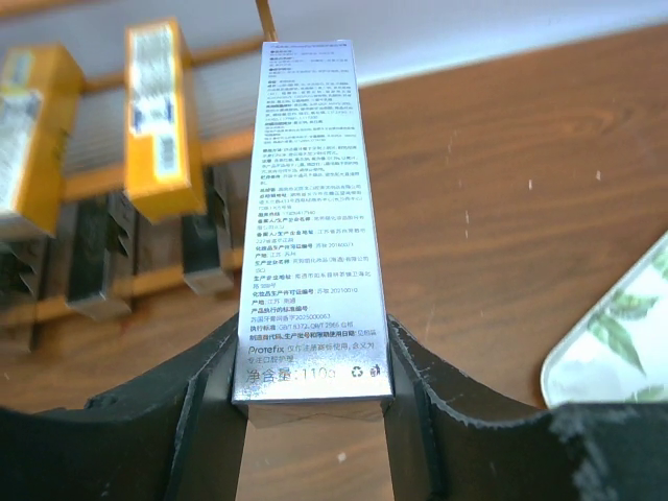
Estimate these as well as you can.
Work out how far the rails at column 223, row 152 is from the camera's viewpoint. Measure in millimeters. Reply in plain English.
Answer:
The rails at column 223, row 152 appear at a camera distance of 358 mm.
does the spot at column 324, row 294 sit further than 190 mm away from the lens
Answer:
No
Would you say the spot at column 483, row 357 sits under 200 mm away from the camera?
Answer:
No
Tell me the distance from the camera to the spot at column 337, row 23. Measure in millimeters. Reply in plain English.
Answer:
The camera sees the spot at column 337, row 23 at a depth of 538 mm.
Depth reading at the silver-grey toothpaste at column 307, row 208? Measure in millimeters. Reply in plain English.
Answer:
The distance between the lens and the silver-grey toothpaste at column 307, row 208 is 139 mm.
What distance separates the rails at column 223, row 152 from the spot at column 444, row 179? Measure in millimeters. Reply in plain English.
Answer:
The estimated distance from the spot at column 444, row 179 to the rails at column 223, row 152 is 282 mm.
